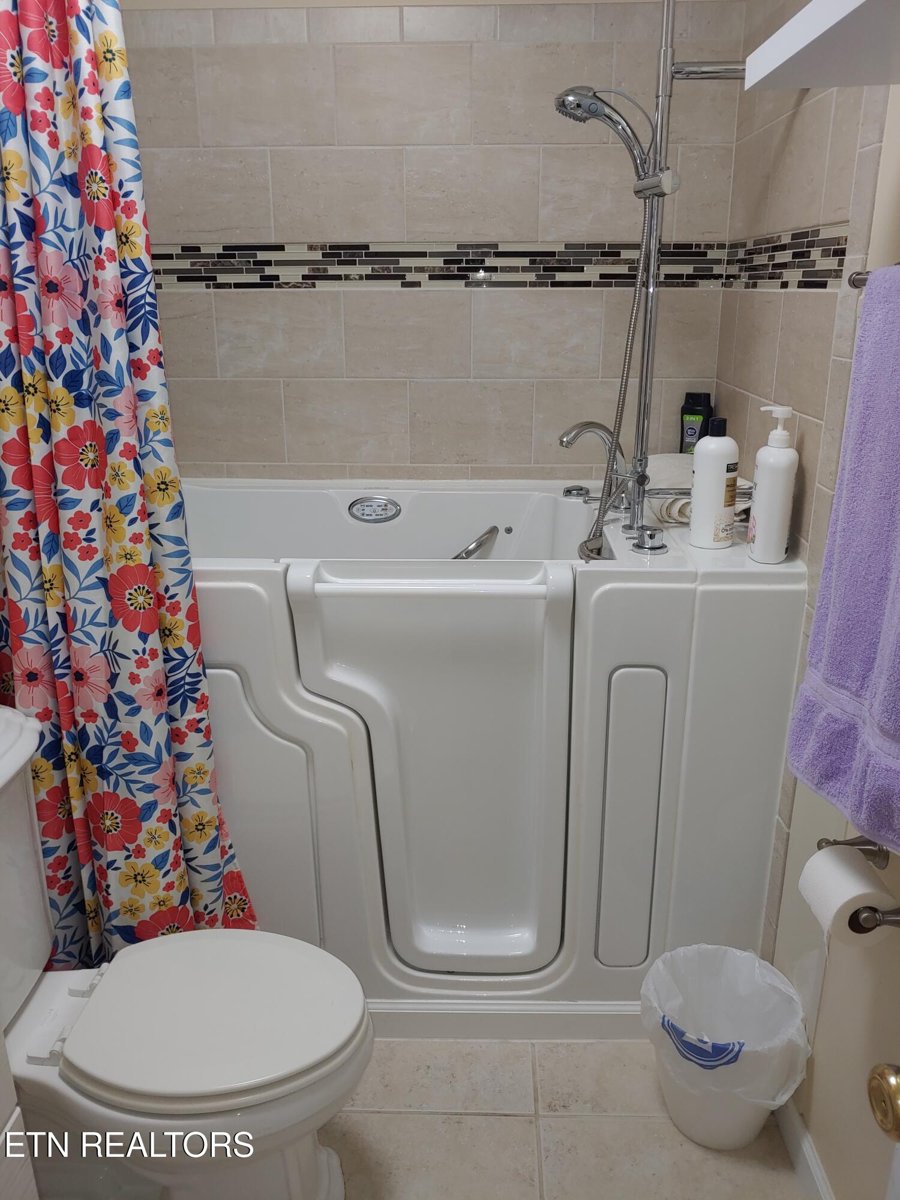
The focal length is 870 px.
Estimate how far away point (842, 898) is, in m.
1.127
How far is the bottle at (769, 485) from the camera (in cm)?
152.9
